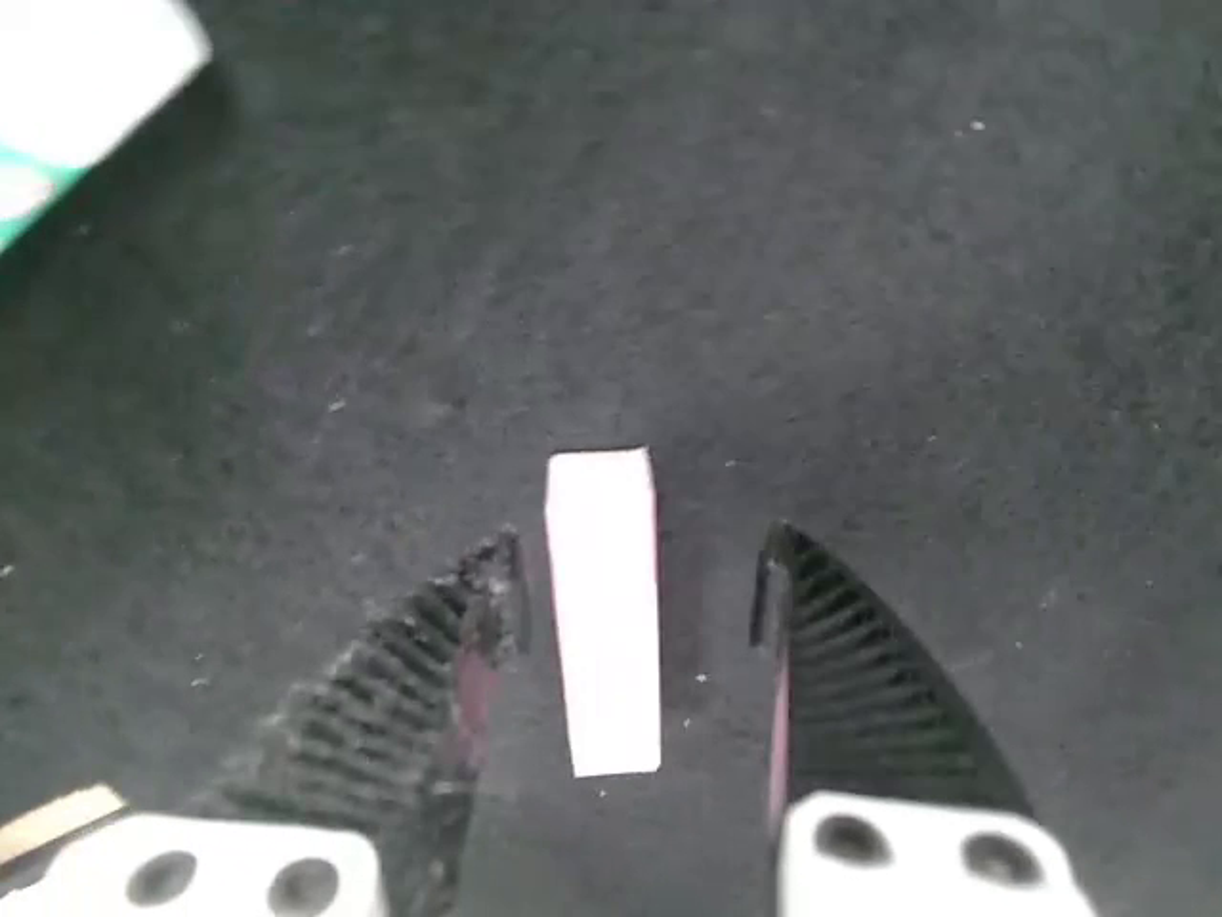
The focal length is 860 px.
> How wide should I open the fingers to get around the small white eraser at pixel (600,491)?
~1.7 centimeters
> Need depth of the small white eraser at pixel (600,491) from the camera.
~13.8 centimeters
